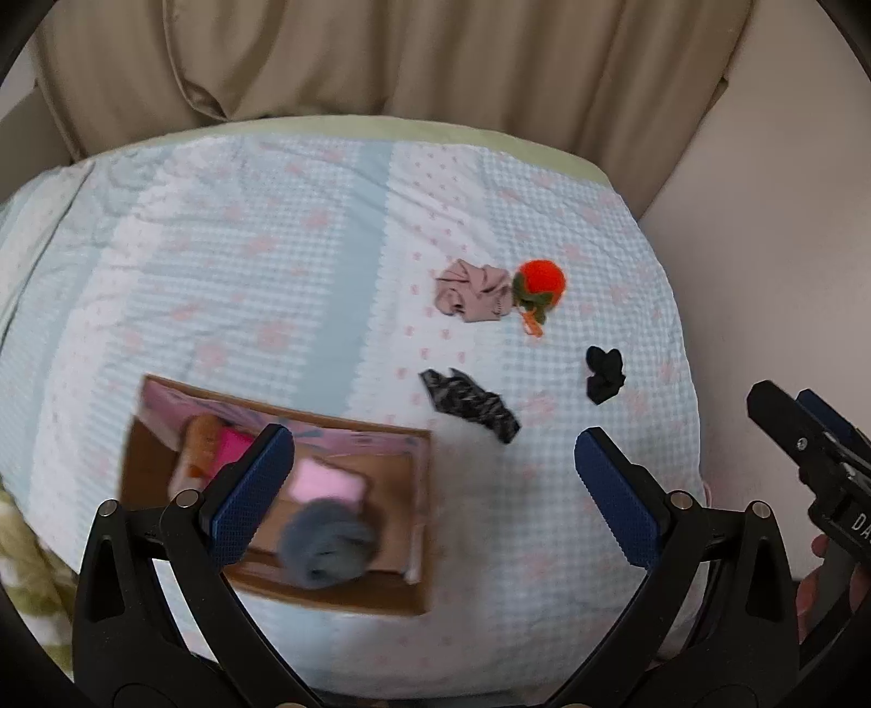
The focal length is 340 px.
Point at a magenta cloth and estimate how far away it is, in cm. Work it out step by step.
Position in the image: (470, 291)
Edge pixels: (436, 285), (512, 300)
Span in pixels = √((512 − 436)² + (300 − 285)²) = 77 px
True span ≈ 11.5 cm
Distance from the camera = focal length × true span / span in pixels = 340 × 11.5 / 77 = 50.8 cm
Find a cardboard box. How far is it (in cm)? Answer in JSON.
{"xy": [400, 598], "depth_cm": 25.1}
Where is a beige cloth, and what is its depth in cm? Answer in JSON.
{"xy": [609, 82], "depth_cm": 58.3}
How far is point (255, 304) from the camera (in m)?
0.449
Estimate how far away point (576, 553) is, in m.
0.345
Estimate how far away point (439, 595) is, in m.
0.313
